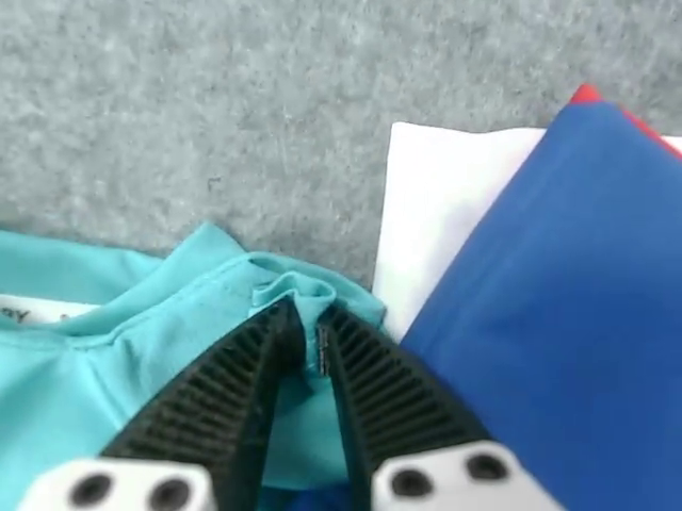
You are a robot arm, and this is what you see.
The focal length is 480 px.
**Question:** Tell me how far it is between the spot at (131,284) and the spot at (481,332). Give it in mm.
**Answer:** About 86 mm, straight-line.

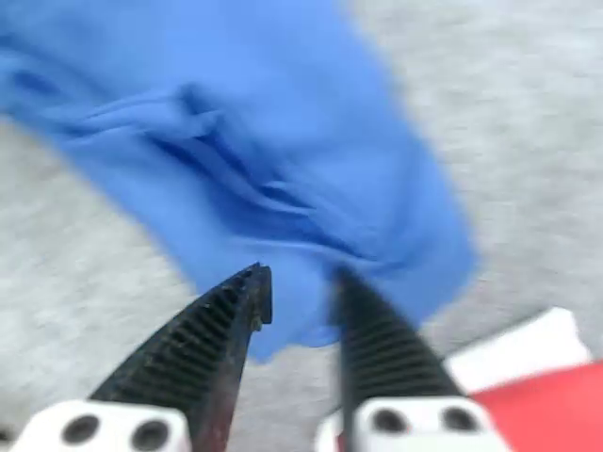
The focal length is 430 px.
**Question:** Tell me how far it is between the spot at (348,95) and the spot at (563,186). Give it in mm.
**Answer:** About 109 mm, straight-line.

